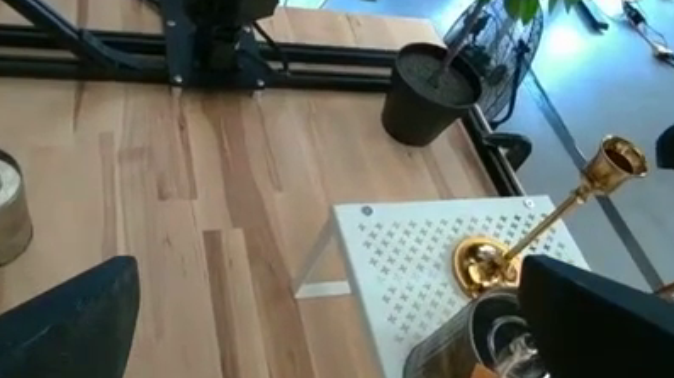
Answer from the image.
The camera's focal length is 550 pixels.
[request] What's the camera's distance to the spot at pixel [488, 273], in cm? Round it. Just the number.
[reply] 46
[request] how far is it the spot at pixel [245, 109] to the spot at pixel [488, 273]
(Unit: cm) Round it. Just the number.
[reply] 40
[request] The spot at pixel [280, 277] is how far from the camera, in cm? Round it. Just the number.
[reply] 59
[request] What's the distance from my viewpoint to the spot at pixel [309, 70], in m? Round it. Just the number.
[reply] 0.79
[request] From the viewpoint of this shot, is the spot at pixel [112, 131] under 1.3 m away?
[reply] Yes.
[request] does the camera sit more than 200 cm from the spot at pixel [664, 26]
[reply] Yes.
